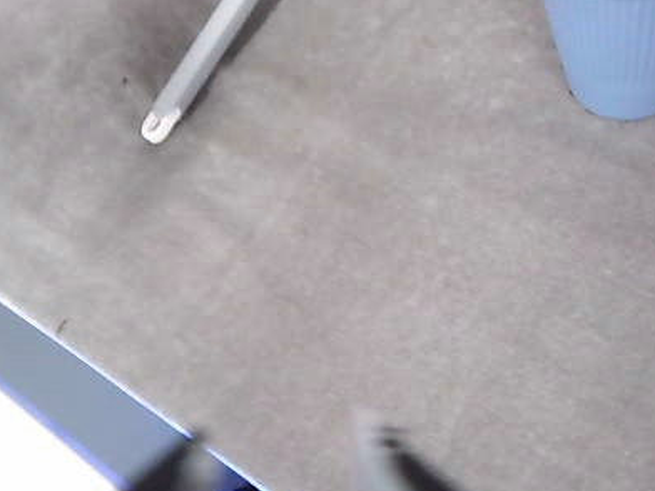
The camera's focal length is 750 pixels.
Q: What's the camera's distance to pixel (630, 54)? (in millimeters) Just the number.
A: 300
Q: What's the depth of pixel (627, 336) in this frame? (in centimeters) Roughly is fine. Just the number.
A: 32
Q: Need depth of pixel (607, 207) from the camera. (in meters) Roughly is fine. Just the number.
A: 0.34
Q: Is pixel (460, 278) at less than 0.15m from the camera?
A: Nope
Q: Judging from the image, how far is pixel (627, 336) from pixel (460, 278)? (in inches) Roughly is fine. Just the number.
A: 3
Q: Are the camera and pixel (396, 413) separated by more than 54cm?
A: Nope
